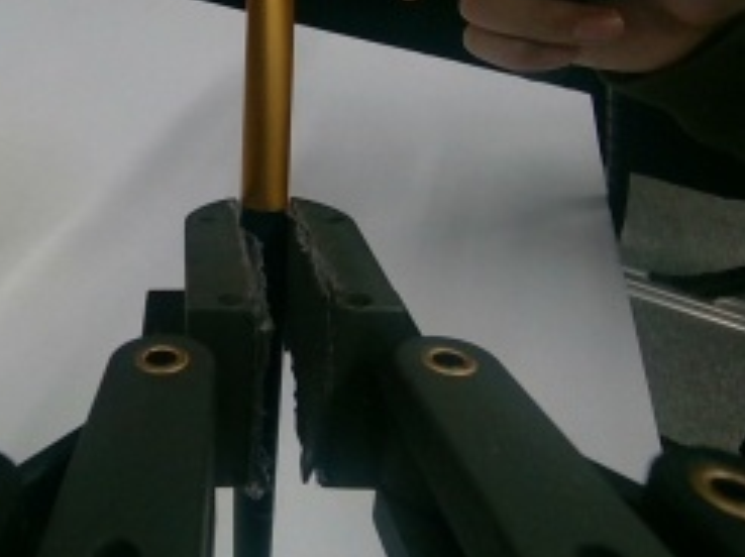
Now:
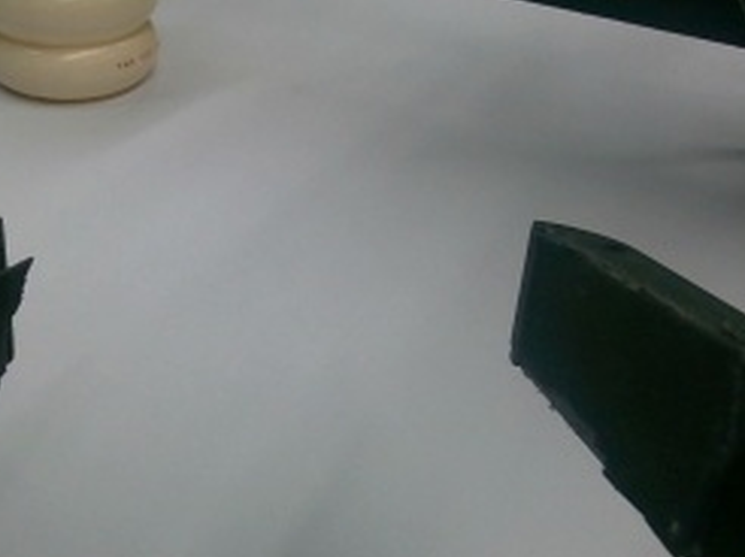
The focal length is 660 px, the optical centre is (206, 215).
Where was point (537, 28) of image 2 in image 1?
[386, 80]
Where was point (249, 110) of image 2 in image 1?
[99, 253]
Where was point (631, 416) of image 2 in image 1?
on the gripper
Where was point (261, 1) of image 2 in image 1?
[91, 69]
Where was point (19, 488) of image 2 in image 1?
out of view
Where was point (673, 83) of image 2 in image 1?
[522, 141]
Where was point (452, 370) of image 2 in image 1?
out of view
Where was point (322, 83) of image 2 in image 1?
[177, 193]
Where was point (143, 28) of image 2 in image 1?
out of view
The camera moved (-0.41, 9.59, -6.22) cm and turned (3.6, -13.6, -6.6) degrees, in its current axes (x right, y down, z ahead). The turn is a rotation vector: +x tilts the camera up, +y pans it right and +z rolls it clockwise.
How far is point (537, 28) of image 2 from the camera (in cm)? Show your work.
In image 1: (386, 80)
Lens distortion: small
With the camera's turn undone = (386, 80) rotated by (-3.6, 13.6, 6.6) degrees = (580, 144)
Shift in y = 144 - 28 = 116 px
Pixels from centre = 144 - 215 = -71 px
Depth = (focal length * move down - pixels from centre * move ahead) / shift = (660 * 9.59 - (-71) * (-6.22)) / 116 = (6329.4 - 441.62) / 116 = 5887.78 / 116 = 50.8 cm
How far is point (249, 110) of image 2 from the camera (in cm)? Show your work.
In image 1: (99, 253)
Lens distortion: small
With the camera's turn undone = (99, 253) rotated by (-3.6, 13.6, 6.6) degrees = (250, 291)
Shift in y = 291 - 110 = 181 px
Pixels from centre = 291 - 215 = 76 px
Depth = (focal length * move down - pixels from centre * move ahead) / shift = (660 * 9.59 - 76 * (-6.22)) / 181 = (6329.4 - (-472.72)) / 181 = 6802.12 / 181 = 37.6 cm
